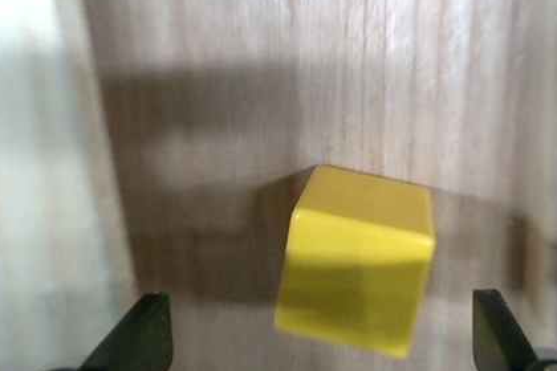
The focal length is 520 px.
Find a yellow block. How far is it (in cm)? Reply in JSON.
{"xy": [360, 249], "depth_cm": 15.7}
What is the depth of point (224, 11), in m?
0.20
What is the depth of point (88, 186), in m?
0.14
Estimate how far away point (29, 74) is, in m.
0.13
